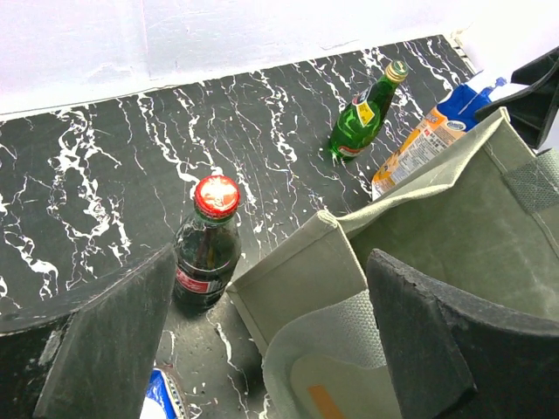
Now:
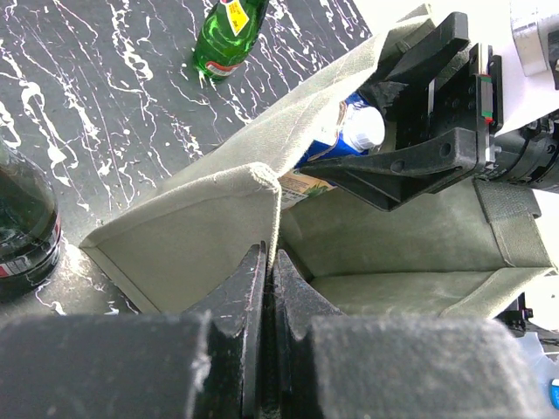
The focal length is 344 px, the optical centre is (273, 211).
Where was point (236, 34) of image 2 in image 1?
[364, 126]
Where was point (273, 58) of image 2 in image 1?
[397, 138]
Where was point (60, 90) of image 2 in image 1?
[234, 171]
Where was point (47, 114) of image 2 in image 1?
hidden
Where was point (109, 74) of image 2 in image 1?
[266, 159]
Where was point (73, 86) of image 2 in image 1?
[242, 168]
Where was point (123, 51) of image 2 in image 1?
[277, 141]
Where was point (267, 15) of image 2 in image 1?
[392, 103]
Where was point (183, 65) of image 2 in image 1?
[320, 149]
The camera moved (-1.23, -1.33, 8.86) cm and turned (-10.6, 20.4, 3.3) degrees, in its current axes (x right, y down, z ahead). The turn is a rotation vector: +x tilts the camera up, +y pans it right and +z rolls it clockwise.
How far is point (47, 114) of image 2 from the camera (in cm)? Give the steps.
Match in image 1: hidden, so can't triangulate
Estimated depth ≈ 36.5 cm
